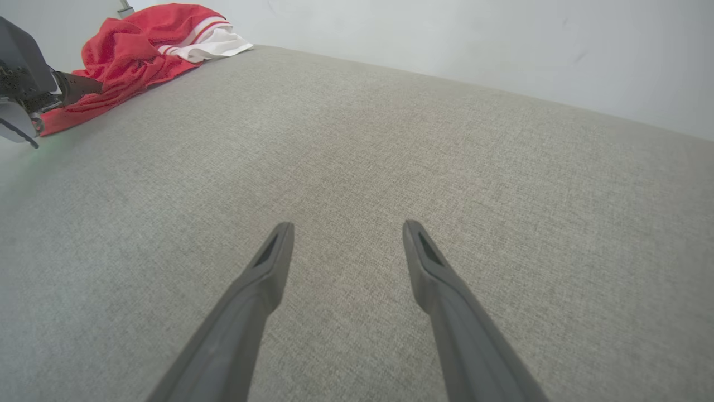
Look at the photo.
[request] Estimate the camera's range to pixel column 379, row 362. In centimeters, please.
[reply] 11.4 cm
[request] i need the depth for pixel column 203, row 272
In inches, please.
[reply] 6.0 in
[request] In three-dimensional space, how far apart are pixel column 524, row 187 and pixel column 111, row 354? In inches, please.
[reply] 9.9 in
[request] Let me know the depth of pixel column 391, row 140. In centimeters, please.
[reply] 20.9 cm
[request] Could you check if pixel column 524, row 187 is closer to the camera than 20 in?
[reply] Yes
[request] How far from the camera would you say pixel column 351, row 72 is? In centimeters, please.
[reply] 31.5 cm
